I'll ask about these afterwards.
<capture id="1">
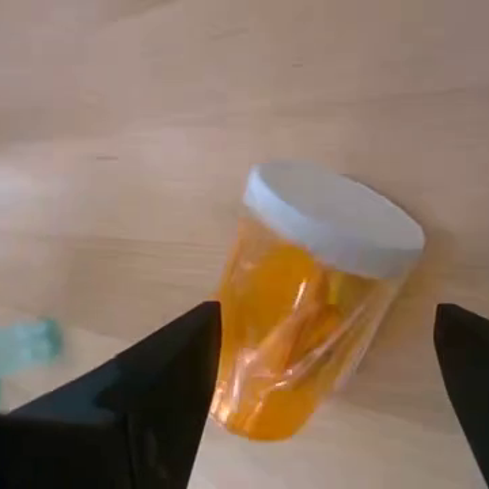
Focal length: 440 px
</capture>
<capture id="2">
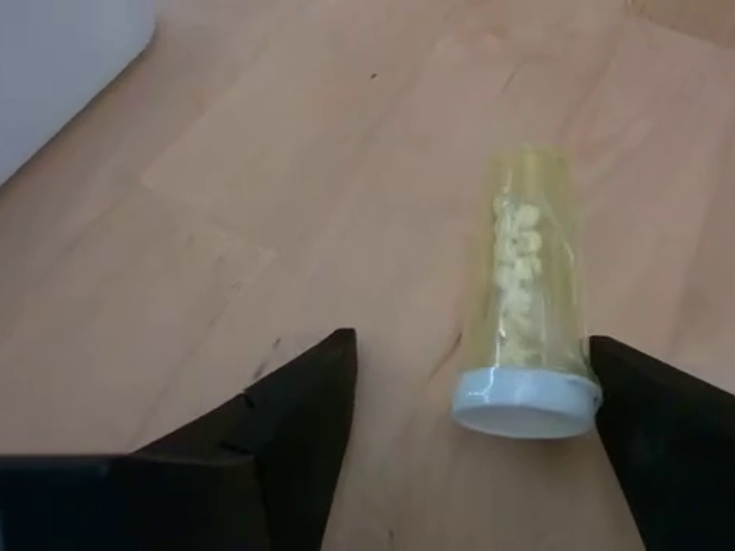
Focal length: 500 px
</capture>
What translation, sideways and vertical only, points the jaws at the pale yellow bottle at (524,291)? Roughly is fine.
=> right: 1 centimetre / up: 2 centimetres
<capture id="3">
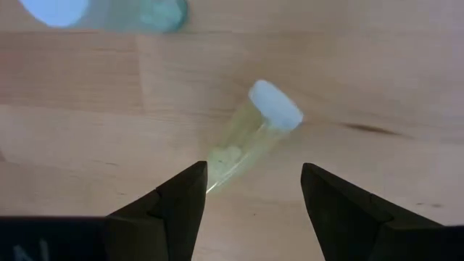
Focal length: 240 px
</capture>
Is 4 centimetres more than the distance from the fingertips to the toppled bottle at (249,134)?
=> yes
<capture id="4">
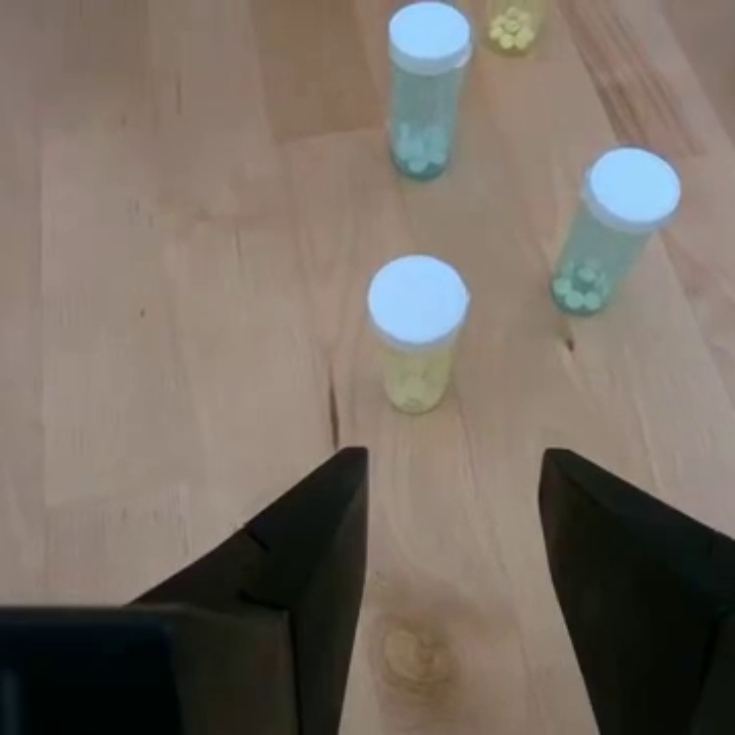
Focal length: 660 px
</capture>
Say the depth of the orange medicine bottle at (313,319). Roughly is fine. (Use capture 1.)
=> roughly 11 centimetres
